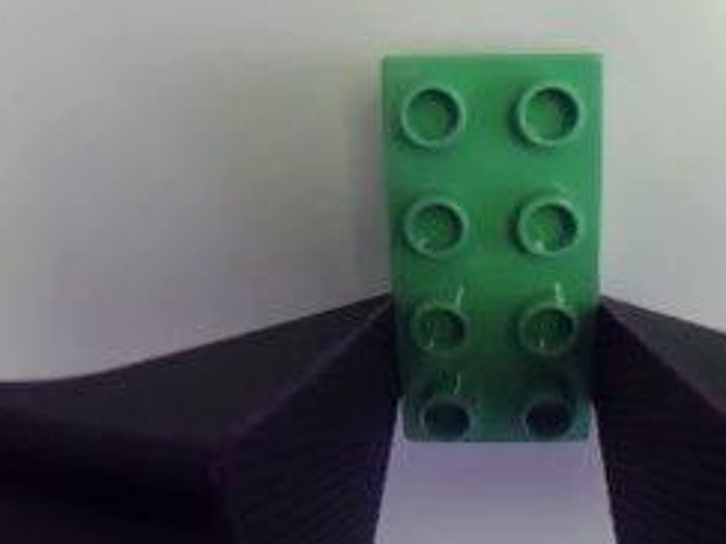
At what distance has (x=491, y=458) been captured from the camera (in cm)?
13.4

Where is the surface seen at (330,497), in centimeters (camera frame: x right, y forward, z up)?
(-0.5, 8.0, -2.8)

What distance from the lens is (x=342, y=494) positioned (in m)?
0.085

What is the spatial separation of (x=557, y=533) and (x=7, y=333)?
0.466ft

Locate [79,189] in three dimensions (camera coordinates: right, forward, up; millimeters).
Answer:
(-65, 146, 16)

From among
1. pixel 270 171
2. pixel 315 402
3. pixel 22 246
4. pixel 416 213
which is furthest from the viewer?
pixel 22 246

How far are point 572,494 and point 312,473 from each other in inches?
3.14

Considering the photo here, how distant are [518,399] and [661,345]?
3.9 cm

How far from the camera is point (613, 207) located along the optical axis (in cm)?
11.5

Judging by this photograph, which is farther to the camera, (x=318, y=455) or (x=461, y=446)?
(x=461, y=446)

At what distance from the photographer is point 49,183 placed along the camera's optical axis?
5.84 inches

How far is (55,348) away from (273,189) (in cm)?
7.7

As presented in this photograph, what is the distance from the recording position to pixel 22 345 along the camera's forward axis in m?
0.164

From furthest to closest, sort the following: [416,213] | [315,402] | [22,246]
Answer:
1. [22,246]
2. [416,213]
3. [315,402]

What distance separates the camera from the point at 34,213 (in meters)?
0.152

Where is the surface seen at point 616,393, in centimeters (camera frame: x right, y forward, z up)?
(3.5, 9.2, -1.8)

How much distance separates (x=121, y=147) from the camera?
0.140 m

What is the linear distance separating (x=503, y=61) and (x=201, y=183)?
2.69 inches

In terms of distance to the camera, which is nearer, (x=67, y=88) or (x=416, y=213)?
(x=416, y=213)

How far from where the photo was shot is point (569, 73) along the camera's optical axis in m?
0.095

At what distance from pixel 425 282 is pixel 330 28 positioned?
0.165 ft

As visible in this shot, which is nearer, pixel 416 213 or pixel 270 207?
pixel 416 213

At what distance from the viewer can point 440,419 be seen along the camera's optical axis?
0.382ft
